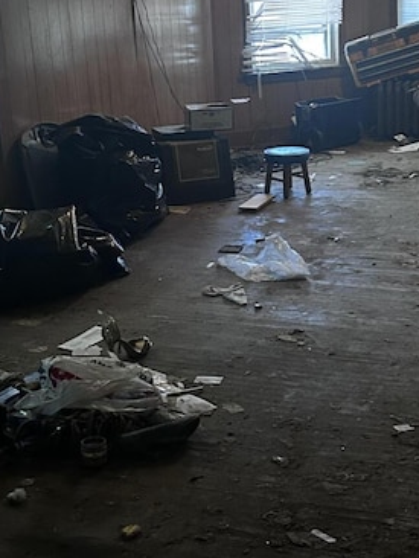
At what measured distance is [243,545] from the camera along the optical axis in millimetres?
2572

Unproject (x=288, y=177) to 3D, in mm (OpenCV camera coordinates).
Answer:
(525, -672, 6608)

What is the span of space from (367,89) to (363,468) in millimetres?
6200

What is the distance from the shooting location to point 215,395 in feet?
11.5

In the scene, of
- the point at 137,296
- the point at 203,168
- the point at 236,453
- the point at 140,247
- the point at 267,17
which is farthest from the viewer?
the point at 267,17

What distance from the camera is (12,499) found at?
284 centimetres

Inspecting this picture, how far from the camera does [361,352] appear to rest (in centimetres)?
382

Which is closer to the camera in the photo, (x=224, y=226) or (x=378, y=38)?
(x=224, y=226)

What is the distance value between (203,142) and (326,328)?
2.79 meters

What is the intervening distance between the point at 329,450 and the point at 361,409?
0.32m

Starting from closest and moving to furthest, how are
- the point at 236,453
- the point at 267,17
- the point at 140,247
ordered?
1. the point at 236,453
2. the point at 140,247
3. the point at 267,17

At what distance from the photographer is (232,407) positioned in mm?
3396

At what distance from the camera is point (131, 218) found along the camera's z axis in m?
5.69

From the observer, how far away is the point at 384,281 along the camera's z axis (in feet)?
15.4

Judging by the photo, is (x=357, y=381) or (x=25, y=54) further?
(x=25, y=54)

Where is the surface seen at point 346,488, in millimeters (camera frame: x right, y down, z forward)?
(385, 586, 2827)

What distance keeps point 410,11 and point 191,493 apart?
682cm

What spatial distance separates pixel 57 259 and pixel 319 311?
123 cm

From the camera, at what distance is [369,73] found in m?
8.53

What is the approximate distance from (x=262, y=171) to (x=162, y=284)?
114 inches

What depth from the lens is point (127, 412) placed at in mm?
3131

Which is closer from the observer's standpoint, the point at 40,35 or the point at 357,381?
the point at 357,381

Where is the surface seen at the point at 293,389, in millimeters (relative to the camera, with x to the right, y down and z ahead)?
(294, 385, 3522)
